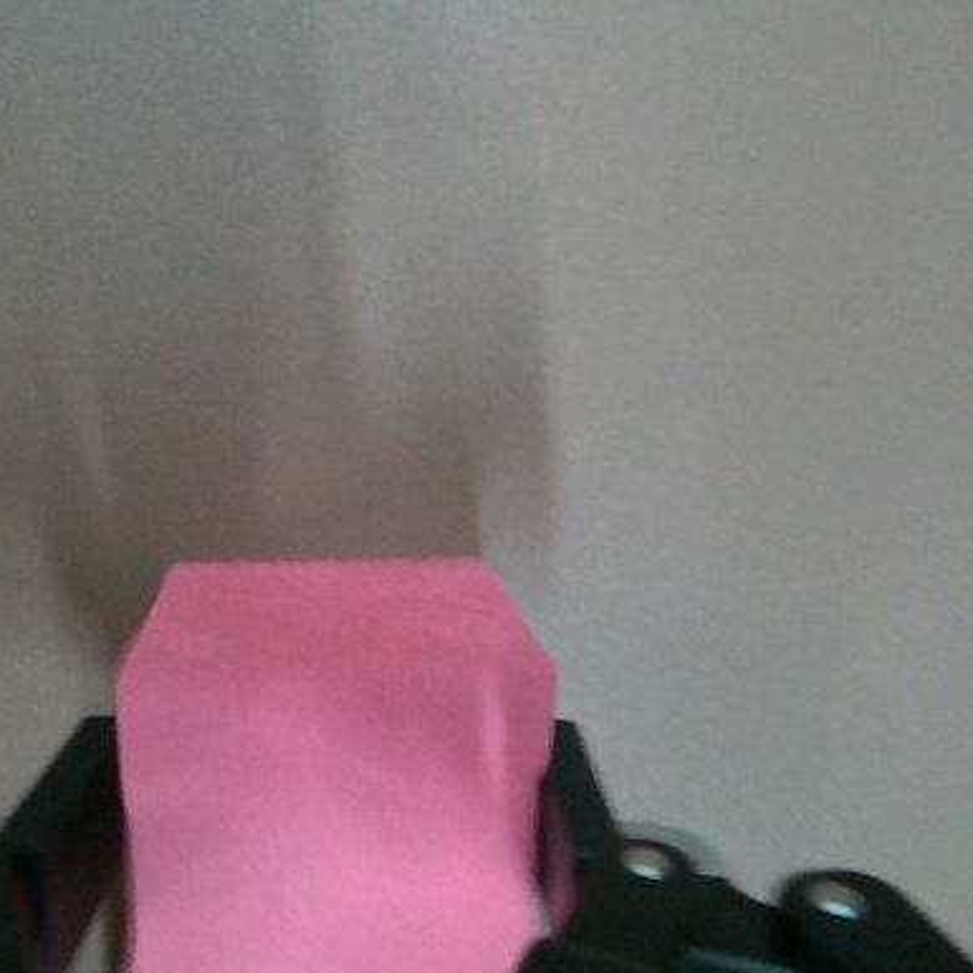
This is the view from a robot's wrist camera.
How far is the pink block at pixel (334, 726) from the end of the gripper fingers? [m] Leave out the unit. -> 0.038
